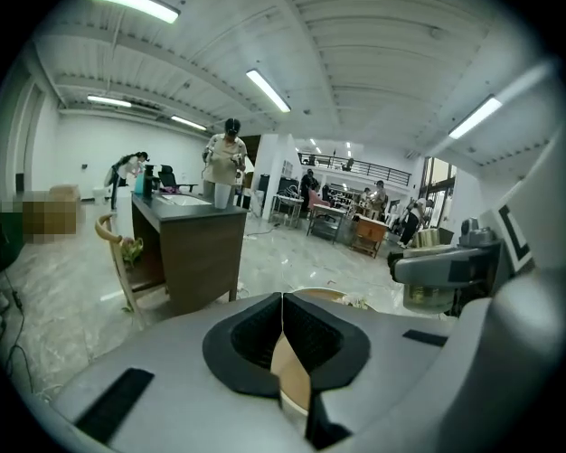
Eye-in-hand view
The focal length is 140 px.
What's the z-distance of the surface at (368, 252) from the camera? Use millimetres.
2954
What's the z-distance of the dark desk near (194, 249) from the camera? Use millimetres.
523
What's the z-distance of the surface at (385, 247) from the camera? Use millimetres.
2953
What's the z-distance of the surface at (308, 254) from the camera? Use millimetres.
2219
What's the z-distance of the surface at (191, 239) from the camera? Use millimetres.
496
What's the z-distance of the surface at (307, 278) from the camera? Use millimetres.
1541
